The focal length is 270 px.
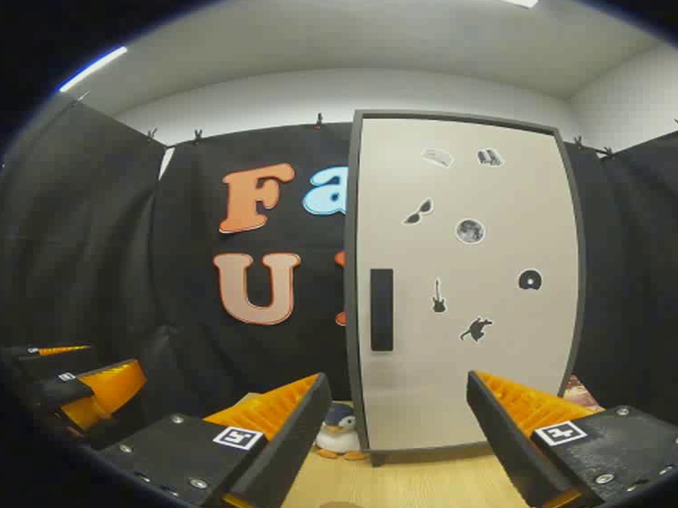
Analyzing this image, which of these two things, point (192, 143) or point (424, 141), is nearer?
point (424, 141)

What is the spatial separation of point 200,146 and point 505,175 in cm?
122.6

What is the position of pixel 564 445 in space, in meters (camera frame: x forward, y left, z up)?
(0.035, -0.063, -0.064)

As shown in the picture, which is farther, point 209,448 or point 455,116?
point 455,116

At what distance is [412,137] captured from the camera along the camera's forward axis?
40.5 centimetres

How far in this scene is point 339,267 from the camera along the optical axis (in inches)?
37.10

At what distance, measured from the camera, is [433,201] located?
39.3 centimetres

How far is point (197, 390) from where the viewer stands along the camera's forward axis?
3.152 feet

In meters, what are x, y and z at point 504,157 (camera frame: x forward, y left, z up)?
(0.374, -0.270, 0.203)

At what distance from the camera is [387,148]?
0.41 meters

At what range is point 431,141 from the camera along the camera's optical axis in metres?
0.40

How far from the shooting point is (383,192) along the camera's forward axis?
408 mm

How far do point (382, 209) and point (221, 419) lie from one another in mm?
377

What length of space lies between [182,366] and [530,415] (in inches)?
51.02

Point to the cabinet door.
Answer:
[465, 288]

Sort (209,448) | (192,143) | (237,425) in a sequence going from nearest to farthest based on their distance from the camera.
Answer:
(209,448) → (237,425) → (192,143)

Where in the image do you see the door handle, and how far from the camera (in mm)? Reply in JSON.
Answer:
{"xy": [382, 308], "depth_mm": 390}

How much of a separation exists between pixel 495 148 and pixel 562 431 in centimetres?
47.7

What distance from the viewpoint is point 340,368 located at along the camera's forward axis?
93.0cm
